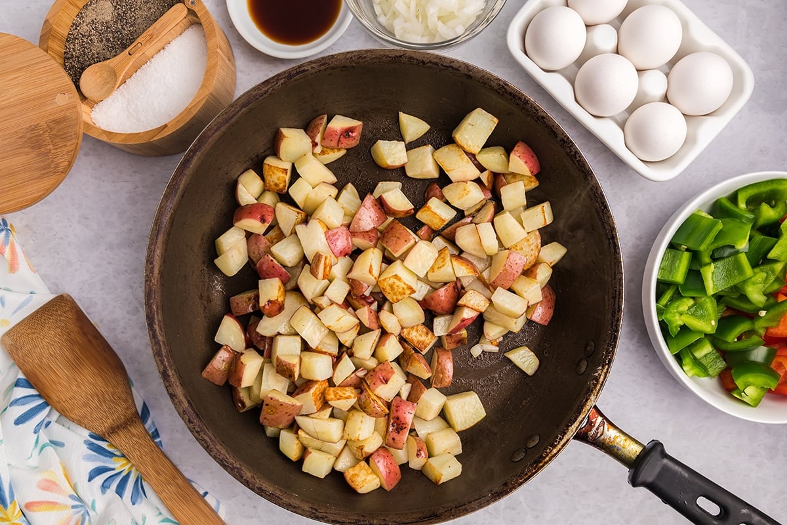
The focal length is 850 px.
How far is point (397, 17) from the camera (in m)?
0.548
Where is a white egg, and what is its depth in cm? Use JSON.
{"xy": [700, 83], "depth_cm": 55.4}
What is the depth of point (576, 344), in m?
0.569
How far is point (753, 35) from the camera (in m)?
0.603
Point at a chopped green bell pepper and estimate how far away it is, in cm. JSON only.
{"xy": [696, 231], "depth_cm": 56.3}
